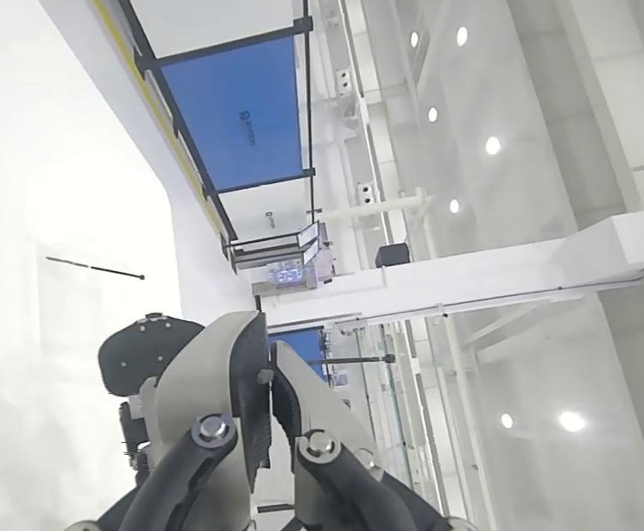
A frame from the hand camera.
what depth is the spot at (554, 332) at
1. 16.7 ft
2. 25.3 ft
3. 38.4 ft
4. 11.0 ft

4. 11.0 ft

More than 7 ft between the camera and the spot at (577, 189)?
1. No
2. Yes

2. Yes

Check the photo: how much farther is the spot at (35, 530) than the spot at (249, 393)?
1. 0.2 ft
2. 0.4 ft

2. 0.4 ft

